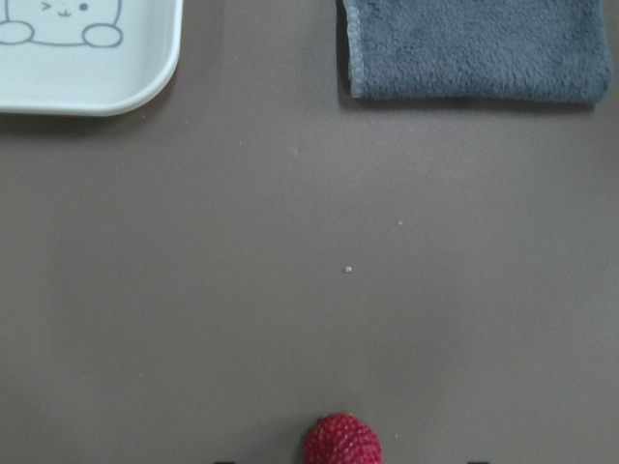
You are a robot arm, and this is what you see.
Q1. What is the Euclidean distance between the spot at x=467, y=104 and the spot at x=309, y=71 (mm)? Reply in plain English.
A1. I'd say 77 millimetres.

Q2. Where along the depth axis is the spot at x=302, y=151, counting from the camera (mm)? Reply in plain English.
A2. About 207 millimetres from the camera.

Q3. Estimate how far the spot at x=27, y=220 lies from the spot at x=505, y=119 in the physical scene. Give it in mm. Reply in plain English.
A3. Straight line: 224 millimetres.

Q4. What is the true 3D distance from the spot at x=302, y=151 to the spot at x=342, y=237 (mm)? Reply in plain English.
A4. Roughly 44 millimetres.

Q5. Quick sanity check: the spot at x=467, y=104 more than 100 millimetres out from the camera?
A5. yes

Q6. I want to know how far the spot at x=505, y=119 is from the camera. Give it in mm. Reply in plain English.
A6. The depth is 213 millimetres.

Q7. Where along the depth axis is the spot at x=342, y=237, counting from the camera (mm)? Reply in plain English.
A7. Depth: 202 millimetres.

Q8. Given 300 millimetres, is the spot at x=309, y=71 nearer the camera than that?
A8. yes

